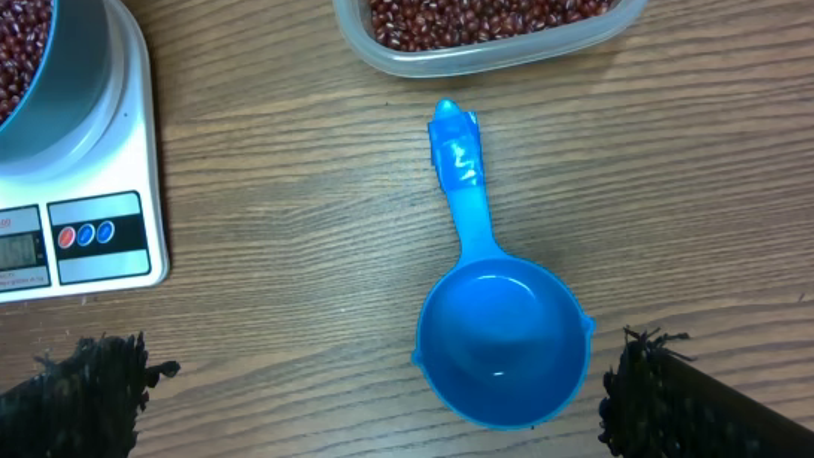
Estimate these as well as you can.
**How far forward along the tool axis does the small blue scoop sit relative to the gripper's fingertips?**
15.0 cm

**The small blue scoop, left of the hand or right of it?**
Right

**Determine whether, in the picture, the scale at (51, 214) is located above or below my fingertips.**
Above

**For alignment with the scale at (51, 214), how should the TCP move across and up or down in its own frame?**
Left: 22.3 cm; down: 7.8 cm

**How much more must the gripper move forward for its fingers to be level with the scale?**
21.0 cm

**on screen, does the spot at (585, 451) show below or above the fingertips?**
Below

